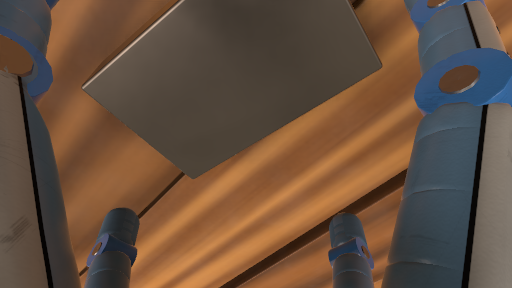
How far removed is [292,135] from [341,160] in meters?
0.05

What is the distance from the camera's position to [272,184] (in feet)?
0.92

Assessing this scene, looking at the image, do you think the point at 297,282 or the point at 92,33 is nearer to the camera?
the point at 92,33

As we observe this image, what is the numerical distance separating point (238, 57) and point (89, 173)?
0.569 feet

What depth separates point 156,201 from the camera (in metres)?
0.29

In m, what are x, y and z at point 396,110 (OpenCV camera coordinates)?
(0.104, -0.025, 0.234)

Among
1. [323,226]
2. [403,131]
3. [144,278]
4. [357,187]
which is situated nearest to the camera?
[403,131]

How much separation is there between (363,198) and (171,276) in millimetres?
236

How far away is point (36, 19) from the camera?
0.232ft

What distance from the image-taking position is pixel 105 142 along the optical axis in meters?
0.24

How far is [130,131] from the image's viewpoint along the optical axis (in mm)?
235

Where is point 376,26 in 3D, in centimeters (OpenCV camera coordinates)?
(7.4, -7.2, 19.6)

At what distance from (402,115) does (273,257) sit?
21.3 cm

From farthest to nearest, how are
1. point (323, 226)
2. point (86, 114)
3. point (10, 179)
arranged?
point (323, 226) → point (86, 114) → point (10, 179)

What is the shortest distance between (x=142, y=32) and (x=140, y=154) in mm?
117

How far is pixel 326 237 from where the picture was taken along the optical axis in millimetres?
322

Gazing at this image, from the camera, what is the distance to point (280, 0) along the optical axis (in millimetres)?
148

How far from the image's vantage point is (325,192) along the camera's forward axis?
288 millimetres

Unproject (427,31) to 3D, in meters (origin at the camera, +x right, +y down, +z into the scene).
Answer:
(0.043, -0.028, 0.080)

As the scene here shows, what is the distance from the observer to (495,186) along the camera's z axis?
4.8 centimetres

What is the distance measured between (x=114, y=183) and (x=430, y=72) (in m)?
0.26

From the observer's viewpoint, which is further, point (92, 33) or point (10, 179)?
point (92, 33)

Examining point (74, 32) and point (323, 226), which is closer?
point (74, 32)
